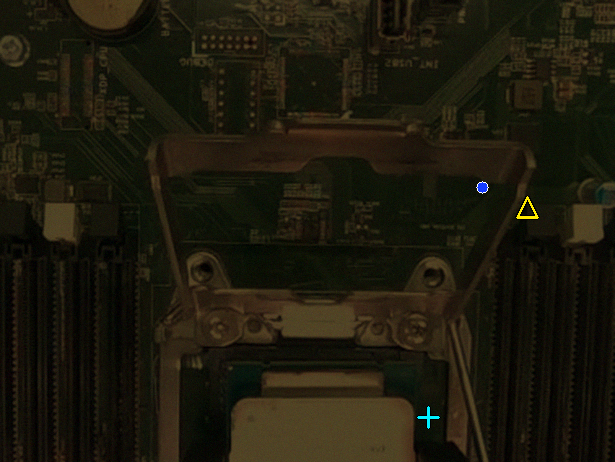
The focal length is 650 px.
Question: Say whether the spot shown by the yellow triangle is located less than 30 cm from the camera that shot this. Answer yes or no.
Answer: Yes.

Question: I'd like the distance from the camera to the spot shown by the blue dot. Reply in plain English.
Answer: From the viewpoint of this photo, the spot shown by the blue dot is 15.9 cm away.

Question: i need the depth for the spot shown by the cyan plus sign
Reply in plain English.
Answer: The spot shown by the cyan plus sign has a depth from the camera of 16.1 cm.

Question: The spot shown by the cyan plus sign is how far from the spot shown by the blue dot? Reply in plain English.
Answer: Measured in 3D, the distance from the spot shown by the blue dot to the spot shown by the cyan plus sign is 5.8 cm.

